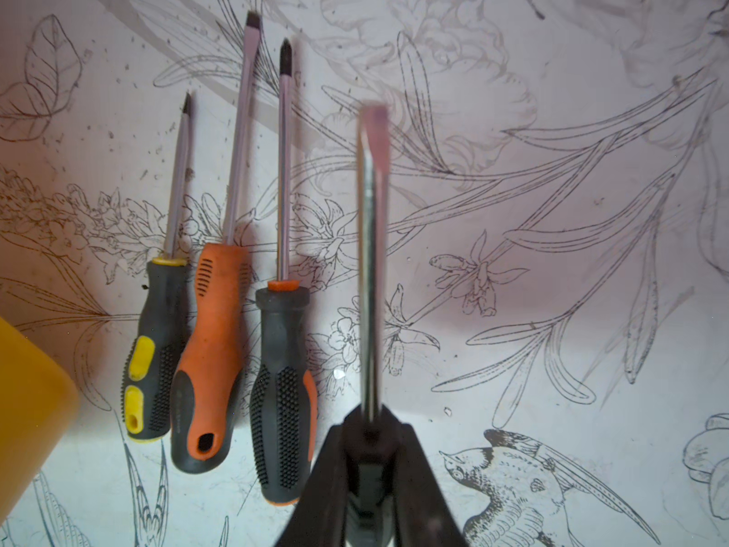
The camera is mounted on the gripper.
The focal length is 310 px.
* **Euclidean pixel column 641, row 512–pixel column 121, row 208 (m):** 0.310
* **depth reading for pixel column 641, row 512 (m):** 0.161
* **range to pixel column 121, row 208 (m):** 0.160
